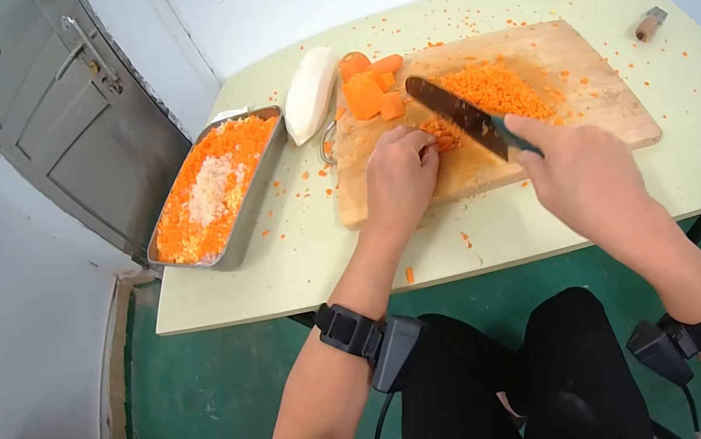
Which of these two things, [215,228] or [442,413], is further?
[442,413]

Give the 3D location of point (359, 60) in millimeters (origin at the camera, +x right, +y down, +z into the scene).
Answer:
(3, -223, 470)

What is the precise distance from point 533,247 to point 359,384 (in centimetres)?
20.4

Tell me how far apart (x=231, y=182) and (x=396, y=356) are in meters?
0.322

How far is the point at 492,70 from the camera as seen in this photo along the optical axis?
0.386 meters

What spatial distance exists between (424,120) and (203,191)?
0.298 metres

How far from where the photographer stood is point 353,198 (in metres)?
0.388

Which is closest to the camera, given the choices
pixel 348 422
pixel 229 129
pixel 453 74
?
pixel 348 422

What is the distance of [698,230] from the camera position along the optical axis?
0.479 metres

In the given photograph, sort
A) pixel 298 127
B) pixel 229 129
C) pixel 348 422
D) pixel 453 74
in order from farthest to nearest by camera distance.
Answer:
pixel 229 129 > pixel 298 127 > pixel 453 74 > pixel 348 422

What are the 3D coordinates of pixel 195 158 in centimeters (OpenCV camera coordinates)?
(-25.8, -9.7, 53.3)

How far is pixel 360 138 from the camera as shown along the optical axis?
0.437 meters

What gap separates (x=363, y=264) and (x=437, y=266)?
0.071 metres

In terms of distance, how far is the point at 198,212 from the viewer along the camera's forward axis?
0.464 m

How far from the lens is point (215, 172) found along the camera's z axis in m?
0.485

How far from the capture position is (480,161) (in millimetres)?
346

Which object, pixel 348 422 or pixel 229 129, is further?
pixel 229 129

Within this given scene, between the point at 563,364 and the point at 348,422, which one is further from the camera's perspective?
the point at 563,364

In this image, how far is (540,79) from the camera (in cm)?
37.2

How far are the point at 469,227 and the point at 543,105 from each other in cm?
17.4

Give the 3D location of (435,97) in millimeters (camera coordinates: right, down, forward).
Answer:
(84, -129, 350)

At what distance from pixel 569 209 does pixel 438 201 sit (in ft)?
0.533

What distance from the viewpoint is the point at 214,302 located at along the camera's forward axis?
1.416 feet
